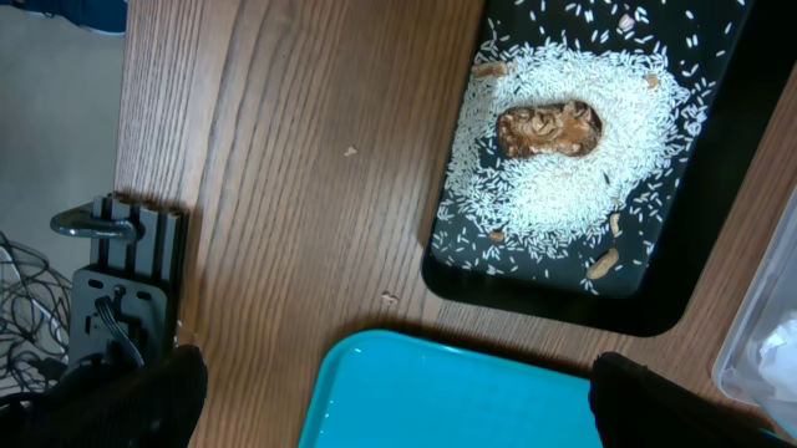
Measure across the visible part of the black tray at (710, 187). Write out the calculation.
Real span: about 19.7 cm
Edge pixels: (460, 106), (741, 182)
Span in the image = sqrt((741 - 460)^2 + (182 - 106)^2) = 291 px
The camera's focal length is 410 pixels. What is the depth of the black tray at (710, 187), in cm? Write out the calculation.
Distance from the camera = focal length * real span / span in the image = 410 * 19.7 / 291 = 27.8 cm
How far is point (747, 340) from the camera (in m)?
0.316
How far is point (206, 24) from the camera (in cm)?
26.7
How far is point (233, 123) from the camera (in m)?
0.285
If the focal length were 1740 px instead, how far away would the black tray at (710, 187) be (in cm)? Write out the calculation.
Distance from the camera = focal length * real span / span in the image = 1740 * 19.7 / 291 = 117.8 cm
